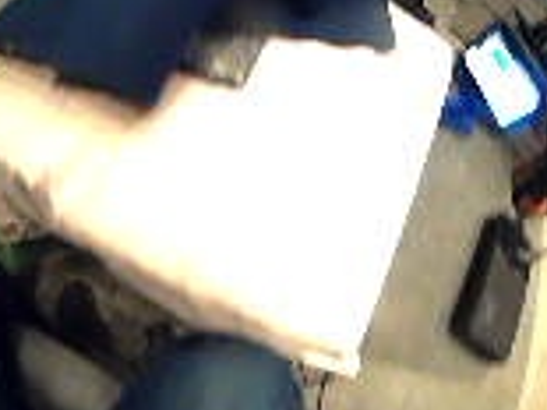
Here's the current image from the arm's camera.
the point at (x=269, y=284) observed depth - 16.1 centimeters
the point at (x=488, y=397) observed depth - 60.4 centimeters
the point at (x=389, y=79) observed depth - 25.1 centimeters
